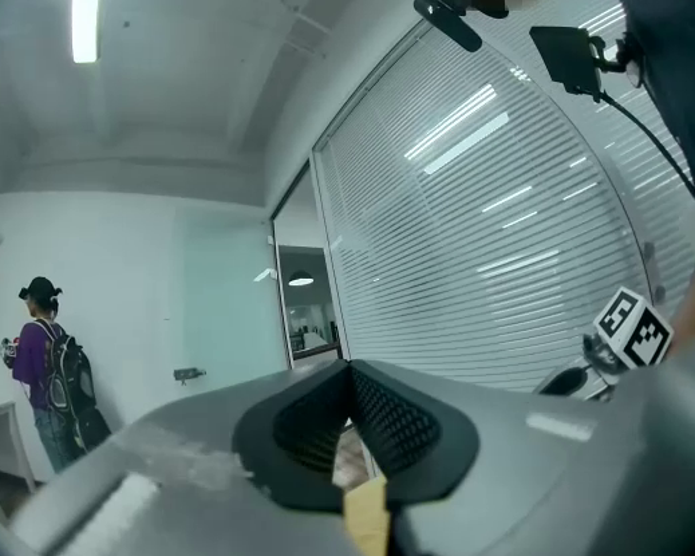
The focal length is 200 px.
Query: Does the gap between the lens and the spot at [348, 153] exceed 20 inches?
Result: Yes.
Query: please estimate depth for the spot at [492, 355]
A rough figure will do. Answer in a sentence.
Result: The spot at [492, 355] sits about 20 inches away.
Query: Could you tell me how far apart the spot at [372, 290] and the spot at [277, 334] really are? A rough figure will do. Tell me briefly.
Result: 45 inches or so.
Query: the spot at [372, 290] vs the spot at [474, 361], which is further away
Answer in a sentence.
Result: My answer is the spot at [372, 290].
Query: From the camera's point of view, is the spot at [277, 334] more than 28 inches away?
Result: Yes.
